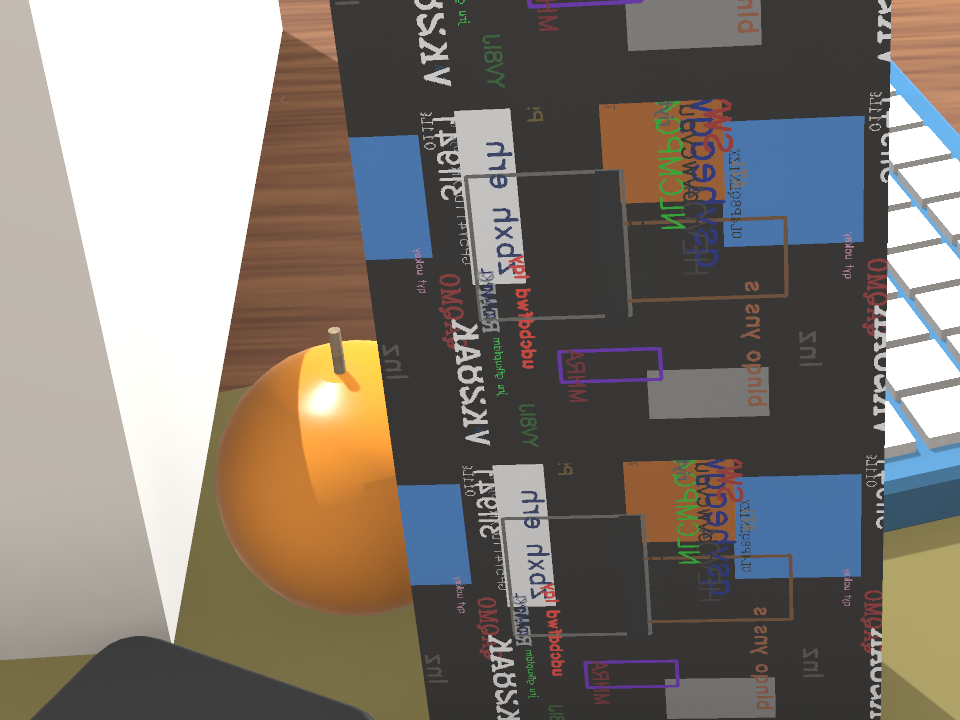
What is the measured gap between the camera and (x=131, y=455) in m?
0.449

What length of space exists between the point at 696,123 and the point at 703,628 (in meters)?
0.104

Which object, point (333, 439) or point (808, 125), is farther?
point (333, 439)

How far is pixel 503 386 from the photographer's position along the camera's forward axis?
38.0 cm

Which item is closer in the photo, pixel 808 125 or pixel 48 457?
pixel 808 125

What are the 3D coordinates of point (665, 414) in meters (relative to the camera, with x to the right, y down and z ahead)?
(0.032, 0.009, 0.380)

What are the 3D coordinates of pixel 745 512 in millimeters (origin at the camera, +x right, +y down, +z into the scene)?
(46, 27, 391)

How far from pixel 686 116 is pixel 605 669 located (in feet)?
0.383

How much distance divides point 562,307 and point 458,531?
0.052 meters

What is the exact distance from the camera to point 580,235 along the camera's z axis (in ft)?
1.186

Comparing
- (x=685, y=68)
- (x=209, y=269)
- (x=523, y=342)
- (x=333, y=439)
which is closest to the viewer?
(x=685, y=68)

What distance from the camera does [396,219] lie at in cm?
36.2

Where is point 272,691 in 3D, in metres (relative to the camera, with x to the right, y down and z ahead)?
(-0.042, 0.067, 0.450)

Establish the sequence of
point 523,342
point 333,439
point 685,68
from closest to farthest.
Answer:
1. point 685,68
2. point 523,342
3. point 333,439

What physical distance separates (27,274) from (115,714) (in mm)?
92

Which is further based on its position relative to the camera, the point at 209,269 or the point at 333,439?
the point at 209,269

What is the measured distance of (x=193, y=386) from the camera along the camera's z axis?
0.522 m

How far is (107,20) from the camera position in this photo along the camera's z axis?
0.456 metres

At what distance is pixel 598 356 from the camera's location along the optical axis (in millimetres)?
375

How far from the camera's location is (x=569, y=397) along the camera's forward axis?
380 mm

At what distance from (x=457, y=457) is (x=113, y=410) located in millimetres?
86

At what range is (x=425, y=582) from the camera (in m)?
0.406
